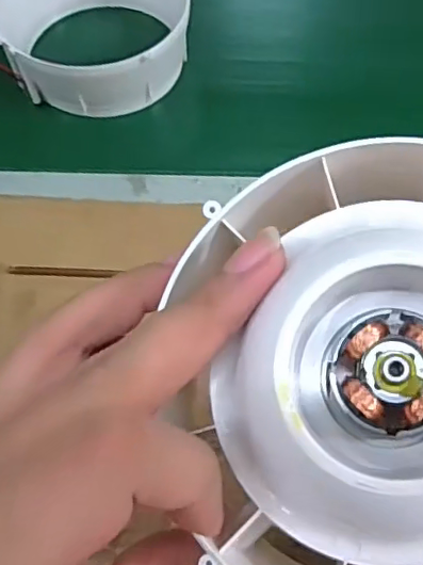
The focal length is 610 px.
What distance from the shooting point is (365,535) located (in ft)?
0.46

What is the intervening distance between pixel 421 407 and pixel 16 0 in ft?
1.37

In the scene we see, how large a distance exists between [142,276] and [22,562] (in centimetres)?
8.5

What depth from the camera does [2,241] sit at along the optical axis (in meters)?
0.38

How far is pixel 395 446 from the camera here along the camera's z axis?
14.8 cm

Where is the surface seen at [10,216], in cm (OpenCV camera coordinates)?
(-12.0, -3.8, 38.8)

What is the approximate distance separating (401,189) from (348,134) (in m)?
0.86

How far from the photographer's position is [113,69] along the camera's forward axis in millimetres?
403

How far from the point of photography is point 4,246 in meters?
0.38

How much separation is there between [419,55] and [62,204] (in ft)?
2.38

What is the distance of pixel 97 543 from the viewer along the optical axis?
126 mm

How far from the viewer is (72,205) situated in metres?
0.39

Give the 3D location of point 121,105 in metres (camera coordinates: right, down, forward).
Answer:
(-0.059, -0.119, 0.436)

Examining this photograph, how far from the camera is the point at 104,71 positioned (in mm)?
405

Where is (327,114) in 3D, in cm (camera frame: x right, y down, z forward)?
(18.9, -26.5, 98.1)

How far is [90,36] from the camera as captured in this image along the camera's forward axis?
48.5 cm
